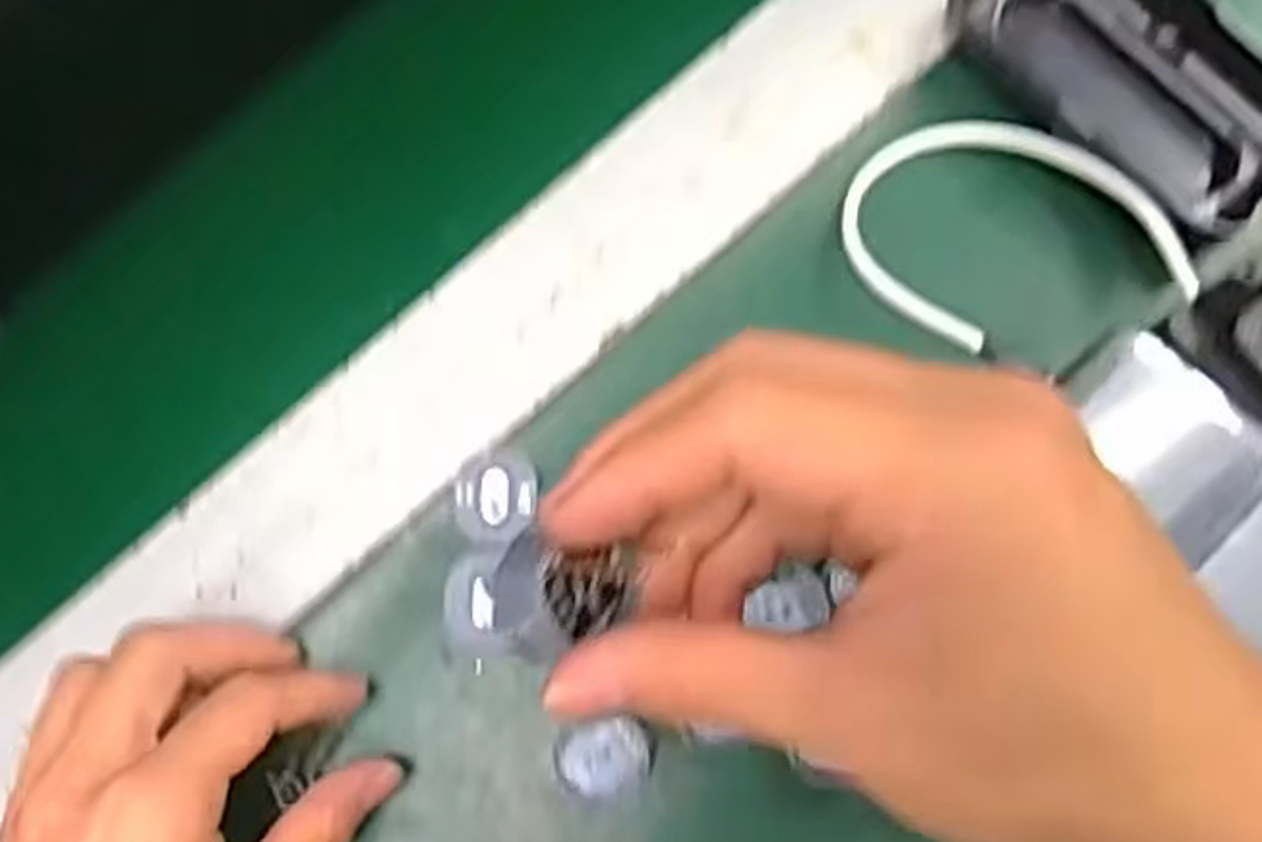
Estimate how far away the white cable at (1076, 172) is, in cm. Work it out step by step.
Opposite edges: (839, 245), (1186, 245)
Actual size: about 10.2 cm
Apparent size = 1186 - 839 = 347 px
Focal length: about 1260 px
Depth = focal length * actual size / apparent size = 1260 * 10.2 / 347 = 37.0 cm
